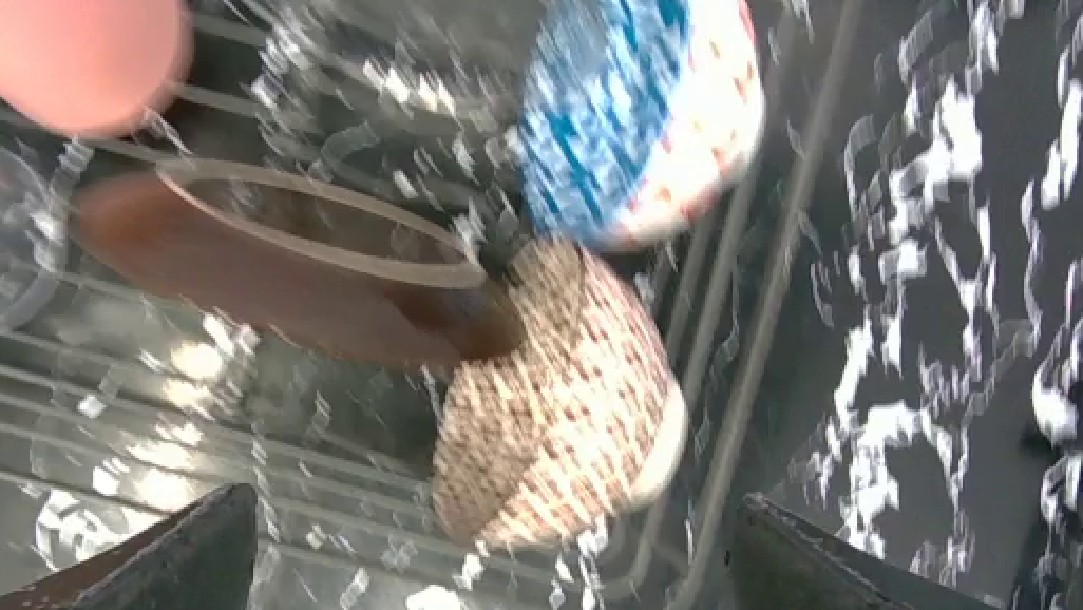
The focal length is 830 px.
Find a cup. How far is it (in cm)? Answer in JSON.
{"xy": [562, 431], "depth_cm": 25.6}
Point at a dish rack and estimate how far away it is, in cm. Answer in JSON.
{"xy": [127, 399], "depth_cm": 37.4}
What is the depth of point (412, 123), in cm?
37.8
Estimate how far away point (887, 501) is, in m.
0.384
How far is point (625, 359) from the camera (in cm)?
26.1
